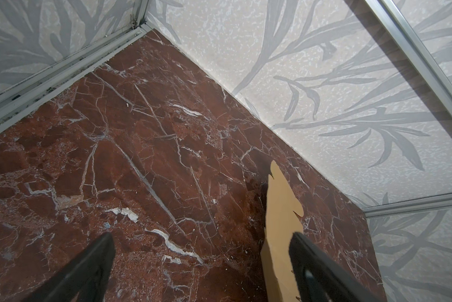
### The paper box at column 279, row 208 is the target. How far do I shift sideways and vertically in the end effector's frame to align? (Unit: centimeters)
You'd move 21 cm to the right and 28 cm down.

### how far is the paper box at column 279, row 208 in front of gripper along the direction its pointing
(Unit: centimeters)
Around 29 cm to go.

